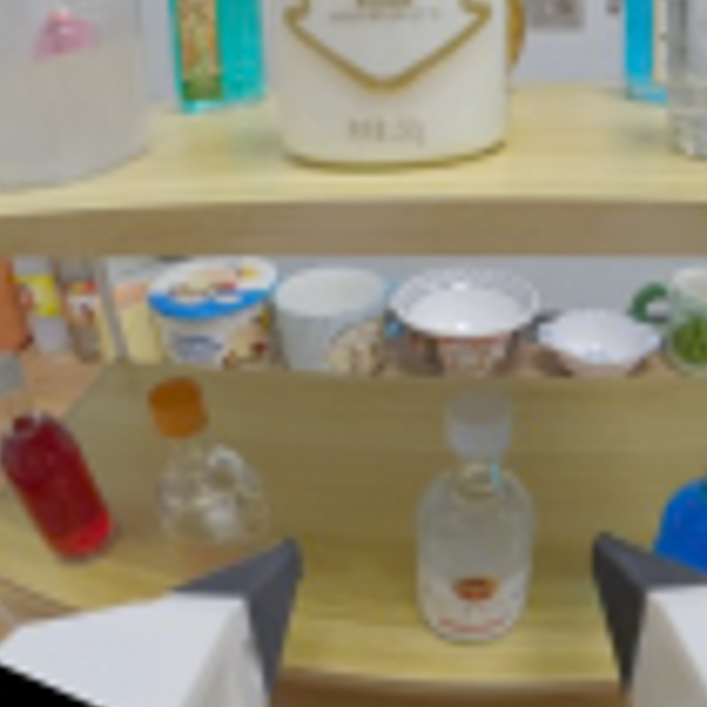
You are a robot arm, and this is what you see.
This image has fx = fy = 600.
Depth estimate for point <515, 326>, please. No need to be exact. 542 mm
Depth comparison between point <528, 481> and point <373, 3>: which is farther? point <528, 481>
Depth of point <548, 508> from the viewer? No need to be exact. 249 mm
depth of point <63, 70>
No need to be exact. 120 mm
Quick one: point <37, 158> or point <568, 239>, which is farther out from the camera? point <37, 158>
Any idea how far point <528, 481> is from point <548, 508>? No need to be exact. 20 mm
